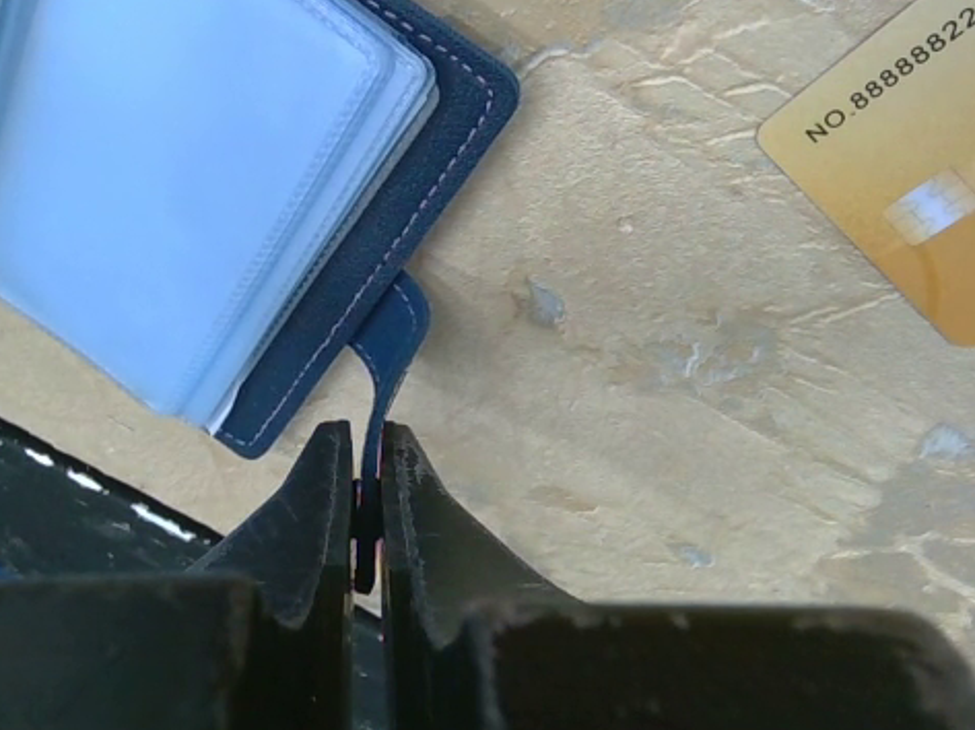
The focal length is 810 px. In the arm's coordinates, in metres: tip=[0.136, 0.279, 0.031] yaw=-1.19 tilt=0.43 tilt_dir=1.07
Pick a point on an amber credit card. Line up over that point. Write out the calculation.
Amber credit card: pixel (903, 141)
Where the gripper would land: (402, 373)
Error right in the picture ≈ 0.077 m
Error up in the picture ≈ 0.057 m
Picture right, in the arm's axes = (cos(yaw), sin(yaw)) = (cos(-1.19), sin(-1.19)) = (0.372, -0.928)
Picture up, in the arm's axes = (-sin(yaw), cos(yaw)) = (0.928, 0.372)
Move = error right × picture right + error up × picture up = 0.077 × (0.372, -0.928) + 0.057 × (0.928, 0.372) = (0.082, -0.050) m
Target = tip + move = (0.136, 0.279) + (0.082, -0.050) = (0.218, 0.229) m
Length of the move = √(0.082² + (-0.050)²) = 0.096 m
Already lined up (within 0.02 m)? 0.096 ≥ 0.02, so no
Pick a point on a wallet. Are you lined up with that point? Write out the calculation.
Wallet: pixel (102, 73)
Where the gripper would land: (402, 373)
Error right in the picture ≈ -0.048 m
Error up in the picture ≈ 0.061 m
Picture right, in the arm's axes = (cos(yaw), sin(yaw)) = (cos(-1.19), sin(-1.19)) = (0.372, -0.928)
Picture up, in the arm's axes = (-sin(yaw), cos(yaw)) = (0.928, 0.372)
Move = error right × picture right + error up × picture up = -0.048 × (0.372, -0.928) + 0.061 × (0.928, 0.372) = (0.039, 0.067) m
Target = tip + move = (0.136, 0.279) + (0.039, 0.067) = (0.175, 0.346) m
Length of the move = √(0.039² + 0.067²) = 0.078 m
Lined up (within 0.02 m)? 0.078 ≥ 0.02, so no
